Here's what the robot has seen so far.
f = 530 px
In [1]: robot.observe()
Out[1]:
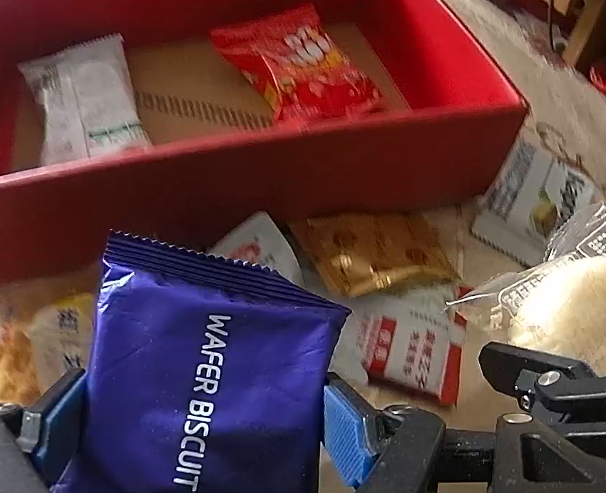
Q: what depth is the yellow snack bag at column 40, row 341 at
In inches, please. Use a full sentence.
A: The camera depth at the yellow snack bag at column 40, row 341 is 7.1 inches.
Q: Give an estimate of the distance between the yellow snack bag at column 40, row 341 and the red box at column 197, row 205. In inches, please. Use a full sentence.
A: As the crow flies, the yellow snack bag at column 40, row 341 to the red box at column 197, row 205 is 3.4 inches.
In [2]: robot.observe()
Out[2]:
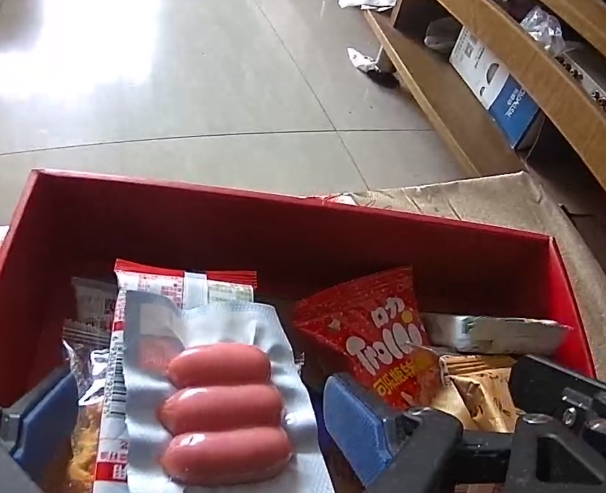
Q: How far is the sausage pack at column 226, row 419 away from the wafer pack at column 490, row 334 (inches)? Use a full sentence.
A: The 3D distance between the sausage pack at column 226, row 419 and the wafer pack at column 490, row 334 comes to 5.2 inches.
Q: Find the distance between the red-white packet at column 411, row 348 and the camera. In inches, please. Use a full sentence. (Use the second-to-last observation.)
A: The distance between the lens and the red-white packet at column 411, row 348 is 8.9 inches.
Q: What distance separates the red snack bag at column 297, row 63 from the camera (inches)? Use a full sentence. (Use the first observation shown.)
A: From the lens, the red snack bag at column 297, row 63 is about 12.1 inches away.
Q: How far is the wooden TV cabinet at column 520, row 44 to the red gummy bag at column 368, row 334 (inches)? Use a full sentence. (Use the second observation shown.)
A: The actual distance between the wooden TV cabinet at column 520, row 44 and the red gummy bag at column 368, row 334 is close to 19.6 inches.
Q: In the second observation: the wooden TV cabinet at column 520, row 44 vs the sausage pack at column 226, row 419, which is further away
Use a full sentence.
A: Of the wooden TV cabinet at column 520, row 44 and the sausage pack at column 226, row 419, the one sitting further away is the wooden TV cabinet.
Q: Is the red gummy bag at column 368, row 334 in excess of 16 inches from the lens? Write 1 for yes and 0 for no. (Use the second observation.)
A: 0
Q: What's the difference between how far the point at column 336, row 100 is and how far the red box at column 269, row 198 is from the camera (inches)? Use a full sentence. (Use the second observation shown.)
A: The offset in depth of the point at column 336, row 100 relative to the red box at column 269, row 198 is 26.5 inches.
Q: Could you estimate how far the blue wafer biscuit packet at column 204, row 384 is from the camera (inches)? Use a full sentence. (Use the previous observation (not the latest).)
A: In camera coordinates, the blue wafer biscuit packet at column 204, row 384 has a depth of 5.2 inches.
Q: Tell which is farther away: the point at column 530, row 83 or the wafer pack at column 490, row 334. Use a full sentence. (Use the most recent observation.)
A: For the point at column 530, row 83 versus the wafer pack at column 490, row 334, the deeper object is the point at column 530, row 83.
